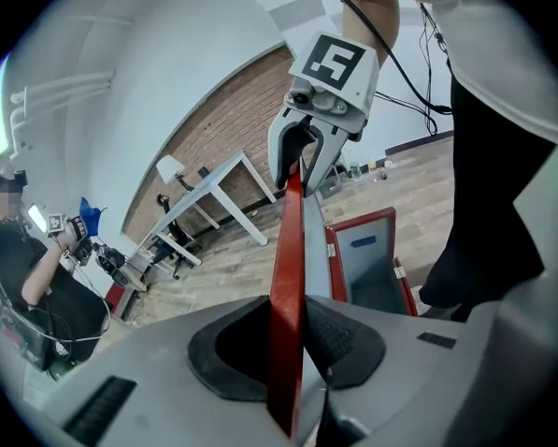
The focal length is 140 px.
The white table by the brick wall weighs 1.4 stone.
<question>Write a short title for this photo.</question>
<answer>Two grippers holding a red panel</answer>
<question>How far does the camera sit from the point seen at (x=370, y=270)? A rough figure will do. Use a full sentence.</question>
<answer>From where the picture was taken, the point seen at (x=370, y=270) is about 469 millimetres away.</answer>
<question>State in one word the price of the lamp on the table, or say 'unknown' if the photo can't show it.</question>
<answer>Unknown</answer>
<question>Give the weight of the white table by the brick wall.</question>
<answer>1.4 stone</answer>
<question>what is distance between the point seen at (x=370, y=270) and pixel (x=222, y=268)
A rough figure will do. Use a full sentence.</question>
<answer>Measured point to point, the point seen at (x=370, y=270) and pixel (x=222, y=268) are 1369 millimetres apart.</answer>
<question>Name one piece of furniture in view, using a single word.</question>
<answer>Table</answer>
